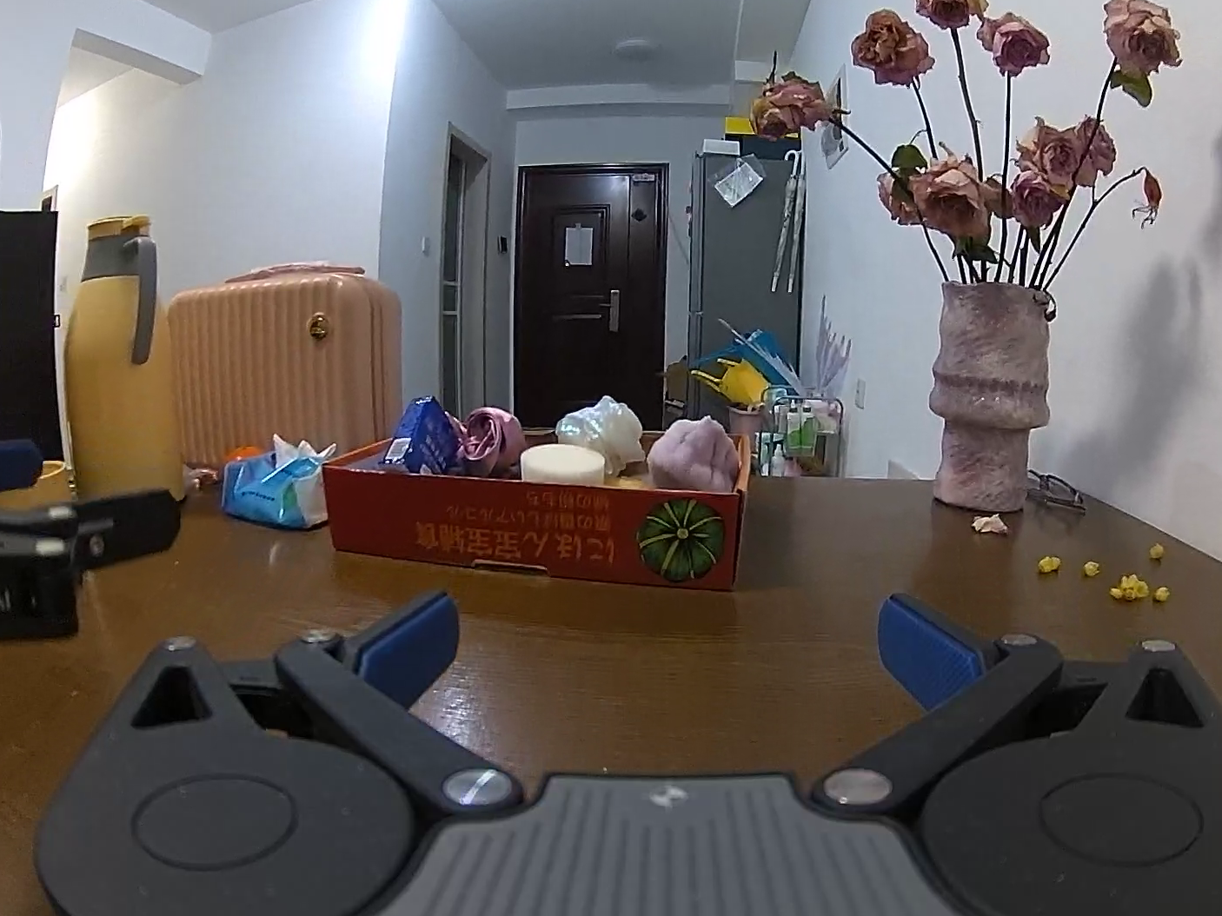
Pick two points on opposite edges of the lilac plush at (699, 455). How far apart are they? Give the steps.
Real size ≈ 7.1 cm
Edges: (647, 455), (738, 455)
Apparent size = 738 - 647 = 91 px
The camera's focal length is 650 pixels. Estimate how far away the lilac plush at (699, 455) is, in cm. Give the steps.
Depth = focal length · real size / apparent size = 650 · 7.1 / 91 = 50.7 cm
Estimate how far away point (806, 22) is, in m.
2.630
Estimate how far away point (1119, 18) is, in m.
0.358
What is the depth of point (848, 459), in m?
2.058
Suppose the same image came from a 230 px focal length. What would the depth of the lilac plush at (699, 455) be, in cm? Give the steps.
Depth = focal length · real size / apparent size = 230 · 7.1 / 91 = 17.9 cm
